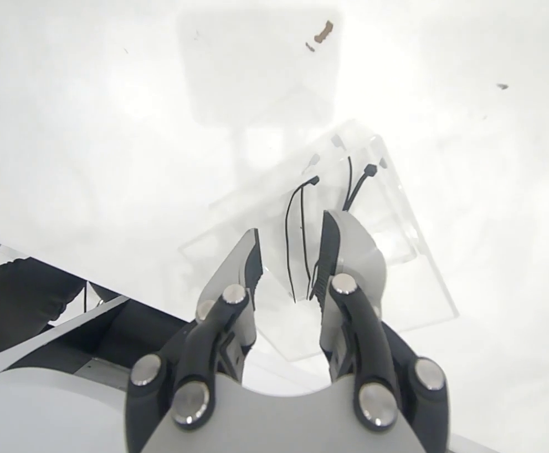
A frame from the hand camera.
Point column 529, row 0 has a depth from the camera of 83 mm.
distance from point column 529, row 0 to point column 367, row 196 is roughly 90 mm
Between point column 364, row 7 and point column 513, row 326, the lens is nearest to point column 364, row 7.
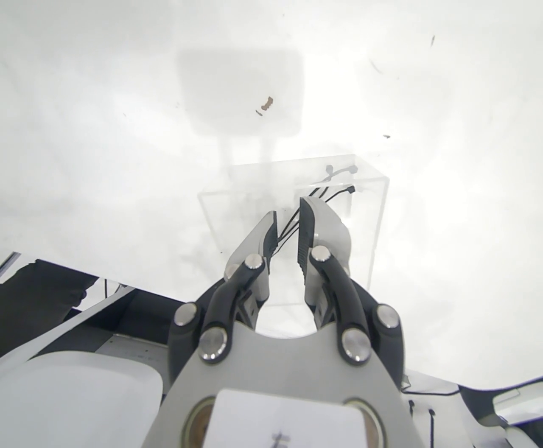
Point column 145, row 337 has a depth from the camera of 450 mm.
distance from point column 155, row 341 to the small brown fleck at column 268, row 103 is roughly 599 mm
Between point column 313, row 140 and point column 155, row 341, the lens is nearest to point column 313, row 140.
